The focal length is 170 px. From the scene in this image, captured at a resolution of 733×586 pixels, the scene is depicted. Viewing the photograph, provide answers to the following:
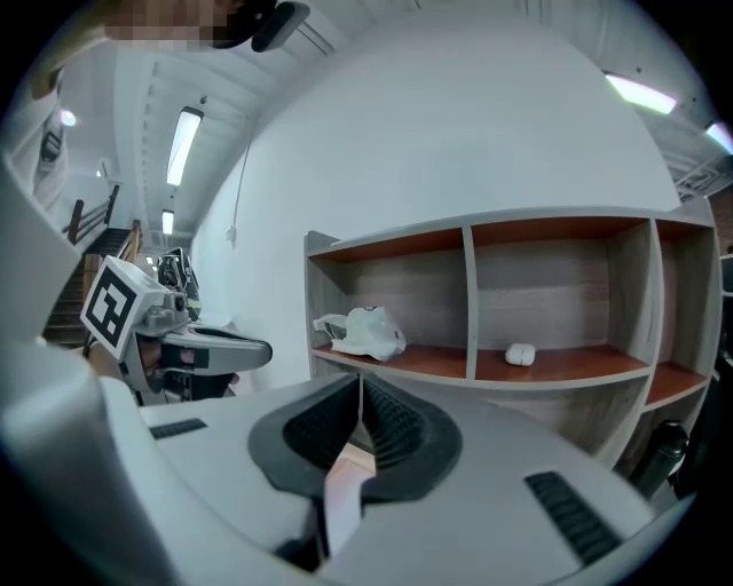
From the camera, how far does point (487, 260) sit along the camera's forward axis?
0.288 metres

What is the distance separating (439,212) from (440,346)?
288mm

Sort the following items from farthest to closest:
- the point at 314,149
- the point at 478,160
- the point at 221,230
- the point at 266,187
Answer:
the point at 221,230 → the point at 266,187 → the point at 314,149 → the point at 478,160

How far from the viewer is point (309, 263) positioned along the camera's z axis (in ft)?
1.198

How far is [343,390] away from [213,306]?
1.940 m

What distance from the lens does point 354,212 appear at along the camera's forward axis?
18.32 inches

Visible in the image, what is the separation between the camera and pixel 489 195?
282 mm

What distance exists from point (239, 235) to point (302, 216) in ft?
2.275

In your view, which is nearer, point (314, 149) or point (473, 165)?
point (473, 165)

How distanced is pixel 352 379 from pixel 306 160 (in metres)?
0.806

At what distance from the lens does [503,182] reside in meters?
0.264

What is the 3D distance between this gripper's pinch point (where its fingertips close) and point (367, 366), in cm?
19.0

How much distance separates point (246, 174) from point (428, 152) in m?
1.305

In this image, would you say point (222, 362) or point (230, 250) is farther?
point (230, 250)

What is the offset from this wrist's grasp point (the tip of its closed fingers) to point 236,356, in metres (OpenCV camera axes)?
(-0.114, 0.009, 0.029)

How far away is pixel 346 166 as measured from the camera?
0.482m

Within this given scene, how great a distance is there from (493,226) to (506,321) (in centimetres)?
18.9

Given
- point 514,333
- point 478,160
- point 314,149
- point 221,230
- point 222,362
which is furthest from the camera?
point 221,230

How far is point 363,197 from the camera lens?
1.471 ft

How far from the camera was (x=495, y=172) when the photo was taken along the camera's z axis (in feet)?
0.885

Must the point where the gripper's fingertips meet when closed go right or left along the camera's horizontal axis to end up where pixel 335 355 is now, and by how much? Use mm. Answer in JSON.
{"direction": "left", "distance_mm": 51}

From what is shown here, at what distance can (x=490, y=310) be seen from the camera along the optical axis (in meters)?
0.286

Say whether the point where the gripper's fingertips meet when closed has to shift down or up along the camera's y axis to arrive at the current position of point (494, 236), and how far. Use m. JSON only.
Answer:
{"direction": "up", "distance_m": 0.139}

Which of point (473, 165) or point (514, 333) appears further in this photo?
point (473, 165)

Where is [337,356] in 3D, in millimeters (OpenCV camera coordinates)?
(-53, 127, 317)

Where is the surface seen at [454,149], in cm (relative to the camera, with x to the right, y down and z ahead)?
(20.9, -33.0, 31.1)

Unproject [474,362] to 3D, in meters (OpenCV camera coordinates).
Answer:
(0.144, 0.095, 0.196)
